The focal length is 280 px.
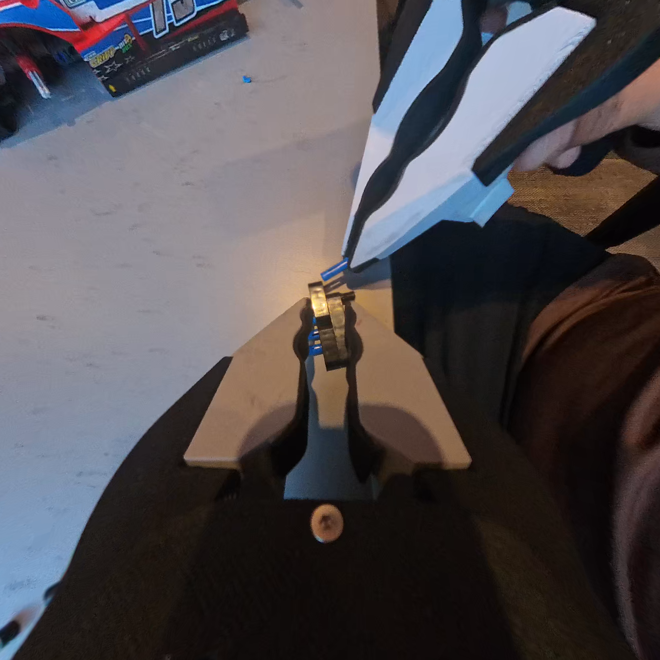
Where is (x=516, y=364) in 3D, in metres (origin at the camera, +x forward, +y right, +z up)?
(0.239, 0.161, -0.030)

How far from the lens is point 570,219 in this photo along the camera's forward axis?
909 millimetres

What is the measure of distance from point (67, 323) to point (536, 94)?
0.223 meters

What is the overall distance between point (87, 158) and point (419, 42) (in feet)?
0.620

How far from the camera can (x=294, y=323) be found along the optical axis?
0.366 feet

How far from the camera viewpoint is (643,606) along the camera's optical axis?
0.434 ft

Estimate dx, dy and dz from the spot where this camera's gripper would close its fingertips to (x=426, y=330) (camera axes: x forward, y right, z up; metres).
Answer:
(0.102, 0.089, -0.015)

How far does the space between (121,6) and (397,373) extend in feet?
0.788

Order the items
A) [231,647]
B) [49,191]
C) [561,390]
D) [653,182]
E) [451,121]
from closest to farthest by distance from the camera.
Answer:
1. [231,647]
2. [451,121]
3. [49,191]
4. [561,390]
5. [653,182]

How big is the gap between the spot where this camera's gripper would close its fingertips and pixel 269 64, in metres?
0.164

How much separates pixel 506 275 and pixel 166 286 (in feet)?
0.890

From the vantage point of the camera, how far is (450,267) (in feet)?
0.835

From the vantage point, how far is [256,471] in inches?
2.53

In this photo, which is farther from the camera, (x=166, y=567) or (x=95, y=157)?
(x=95, y=157)

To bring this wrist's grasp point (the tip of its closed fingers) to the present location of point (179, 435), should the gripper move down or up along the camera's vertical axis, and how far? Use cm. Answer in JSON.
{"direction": "down", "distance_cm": 4.1}

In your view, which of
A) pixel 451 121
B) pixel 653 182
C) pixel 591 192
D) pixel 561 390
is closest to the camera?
pixel 451 121

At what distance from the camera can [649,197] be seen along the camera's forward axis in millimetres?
295

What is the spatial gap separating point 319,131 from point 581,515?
283 mm

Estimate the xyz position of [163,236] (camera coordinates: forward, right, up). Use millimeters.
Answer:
(160, -96, 54)

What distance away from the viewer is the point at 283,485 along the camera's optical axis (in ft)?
0.448

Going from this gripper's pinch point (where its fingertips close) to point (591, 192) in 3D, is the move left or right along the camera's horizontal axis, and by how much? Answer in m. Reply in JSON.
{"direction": "right", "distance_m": 0.872}

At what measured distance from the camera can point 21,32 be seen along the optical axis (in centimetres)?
15.4

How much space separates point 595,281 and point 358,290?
0.242m

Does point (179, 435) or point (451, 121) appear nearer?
point (179, 435)

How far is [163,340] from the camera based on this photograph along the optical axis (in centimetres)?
15.0

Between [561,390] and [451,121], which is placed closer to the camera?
[451,121]

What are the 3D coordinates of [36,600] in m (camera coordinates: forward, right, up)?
(0.128, -0.136, -0.125)
